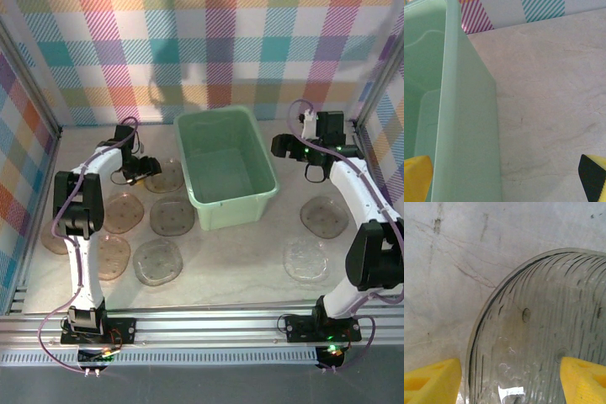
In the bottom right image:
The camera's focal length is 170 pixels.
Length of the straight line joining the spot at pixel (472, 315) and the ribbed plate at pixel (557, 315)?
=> 5.9 centimeters.
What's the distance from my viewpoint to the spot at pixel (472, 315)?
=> 9.2 centimeters.
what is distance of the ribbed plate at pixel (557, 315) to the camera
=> 11.4 centimeters.
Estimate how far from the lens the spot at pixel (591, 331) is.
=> 12.9 centimeters.
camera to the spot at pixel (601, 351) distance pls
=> 13.8 centimeters.
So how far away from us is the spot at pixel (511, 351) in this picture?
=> 10.6 centimeters.
